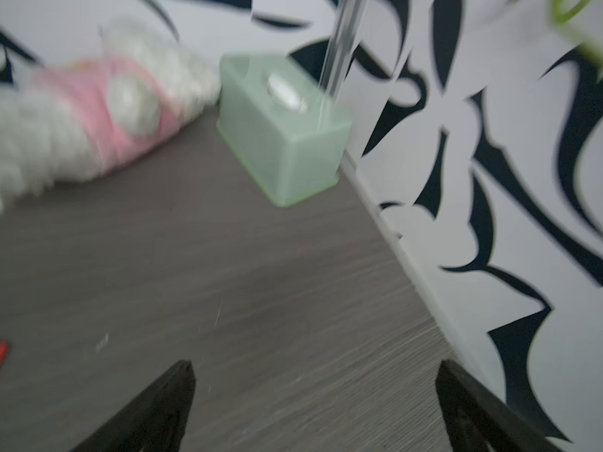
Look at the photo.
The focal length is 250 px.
> Determine the lateral and vertical displacement of the end effector required to align it with the pale green box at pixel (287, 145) in the gripper's own frame. Answer in a sentence.
The gripper is lined up with the pale green box once it moves 0.042 m to the left and 0.037 m up.
> In the gripper's own frame, where vertically is the white plush bear compared with the gripper's line of pointing? Answer in a sentence.
The gripper-frame vertical offset from the gripper line to the white plush bear comes out to 0.071 m up.
> Side of the white plush bear with respect to the end effector: left or right? Answer in a sentence.
Horizontally, the white plush bear is offset from the gripper to the left.
> how far is the white plush bear in front of gripper along the direction its pointing
Answer in a sentence.
Moving straight along its axis, the tool tip reaches the level of the white plush bear after 0.185 m.
> How deep is the pale green box relative to the fingertips, in the gripper's pointing direction? Answer in a sentence.
Projected onto the approach axis, the distance from the fingertips to the pale green box comes to 0.241 m.
